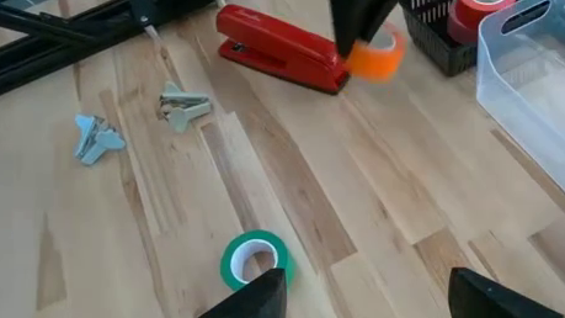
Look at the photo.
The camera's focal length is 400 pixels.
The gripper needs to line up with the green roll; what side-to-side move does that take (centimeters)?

8 left

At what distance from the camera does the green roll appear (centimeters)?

36

